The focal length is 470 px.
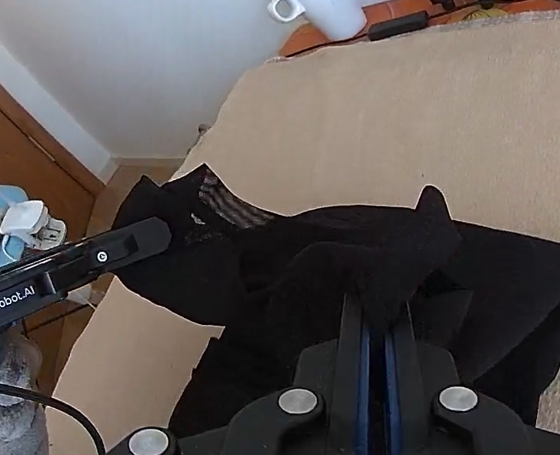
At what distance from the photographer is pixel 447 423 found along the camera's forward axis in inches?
2.76

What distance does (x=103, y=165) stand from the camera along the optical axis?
158.8cm

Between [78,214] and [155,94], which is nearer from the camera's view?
[155,94]

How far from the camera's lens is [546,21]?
0.315 m

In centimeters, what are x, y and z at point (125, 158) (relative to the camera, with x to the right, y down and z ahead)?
(-52.4, -21.8, 153.0)

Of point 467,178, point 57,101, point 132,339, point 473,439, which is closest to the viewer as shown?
point 473,439

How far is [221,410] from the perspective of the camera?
284 mm

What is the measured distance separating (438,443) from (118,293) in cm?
45.2

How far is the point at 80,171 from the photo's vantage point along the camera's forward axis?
1541mm

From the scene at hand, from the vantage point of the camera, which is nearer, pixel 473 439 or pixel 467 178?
pixel 473 439

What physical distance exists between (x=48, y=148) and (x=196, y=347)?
1351 millimetres

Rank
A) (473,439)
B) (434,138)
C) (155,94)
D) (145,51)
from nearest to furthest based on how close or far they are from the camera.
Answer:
(473,439) < (434,138) < (145,51) < (155,94)

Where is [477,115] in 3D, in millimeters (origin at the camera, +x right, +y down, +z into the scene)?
(137, -78, 306)

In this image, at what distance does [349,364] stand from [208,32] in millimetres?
743

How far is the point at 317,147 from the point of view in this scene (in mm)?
401

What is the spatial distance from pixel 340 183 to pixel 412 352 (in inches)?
10.75

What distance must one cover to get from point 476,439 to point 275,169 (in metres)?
0.369

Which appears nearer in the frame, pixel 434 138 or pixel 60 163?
pixel 434 138

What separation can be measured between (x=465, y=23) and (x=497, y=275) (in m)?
0.272

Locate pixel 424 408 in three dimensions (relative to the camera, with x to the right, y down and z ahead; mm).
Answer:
(24, 32, 75)

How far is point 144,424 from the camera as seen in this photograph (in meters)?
0.344

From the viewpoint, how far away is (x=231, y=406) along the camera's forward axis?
27.9 cm

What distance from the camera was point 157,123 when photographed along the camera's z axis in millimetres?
1155
